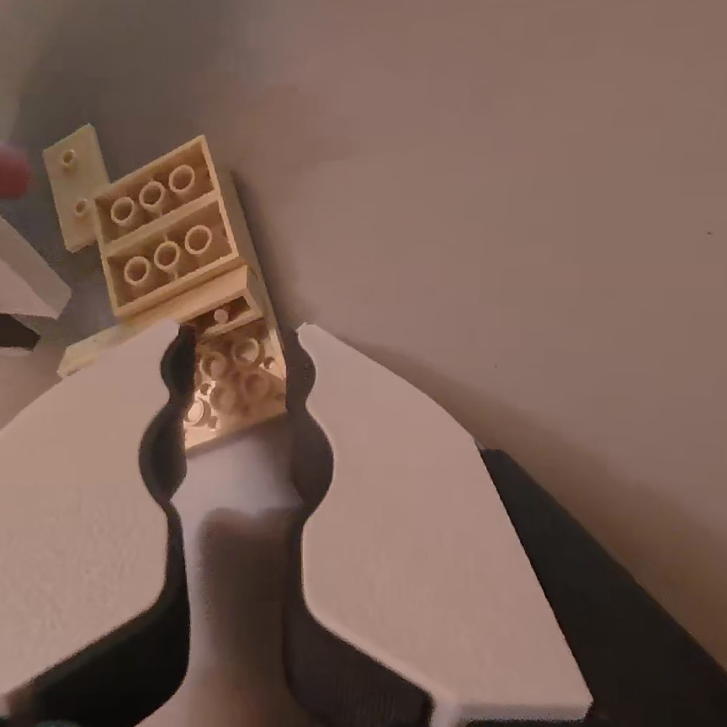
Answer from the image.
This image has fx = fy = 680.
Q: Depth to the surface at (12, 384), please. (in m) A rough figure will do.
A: Roughly 0.16 m
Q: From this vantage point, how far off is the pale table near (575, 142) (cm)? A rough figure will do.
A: Roughly 15 cm
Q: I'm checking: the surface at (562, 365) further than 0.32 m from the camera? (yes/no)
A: No
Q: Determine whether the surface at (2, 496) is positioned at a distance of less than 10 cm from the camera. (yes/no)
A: Yes
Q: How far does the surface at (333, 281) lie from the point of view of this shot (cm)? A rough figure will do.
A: Roughly 15 cm
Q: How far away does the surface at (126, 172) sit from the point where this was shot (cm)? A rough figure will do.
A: Roughly 17 cm
